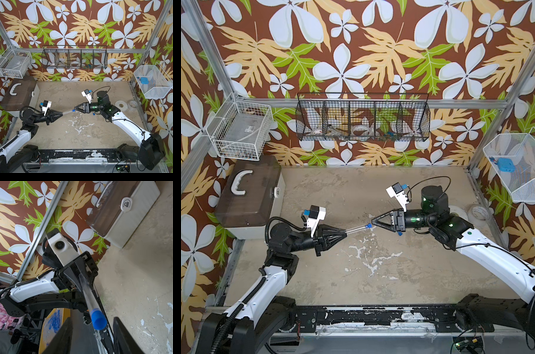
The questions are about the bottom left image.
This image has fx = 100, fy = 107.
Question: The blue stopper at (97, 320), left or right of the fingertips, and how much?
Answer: right by 5 mm

